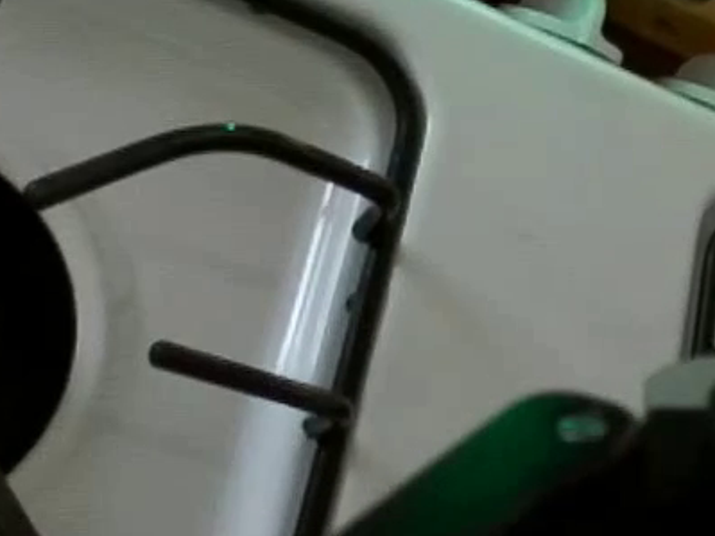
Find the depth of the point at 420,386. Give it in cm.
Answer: Roughly 35.7 cm from the viewpoint.
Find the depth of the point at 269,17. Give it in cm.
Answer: Roughly 37.8 cm from the viewpoint.
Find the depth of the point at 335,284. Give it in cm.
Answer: Roughly 36.9 cm from the viewpoint.
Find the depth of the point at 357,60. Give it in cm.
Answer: Roughly 38.4 cm from the viewpoint.
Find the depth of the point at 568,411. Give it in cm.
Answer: Roughly 12.1 cm from the viewpoint.
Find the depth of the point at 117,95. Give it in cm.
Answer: Roughly 36.4 cm from the viewpoint.
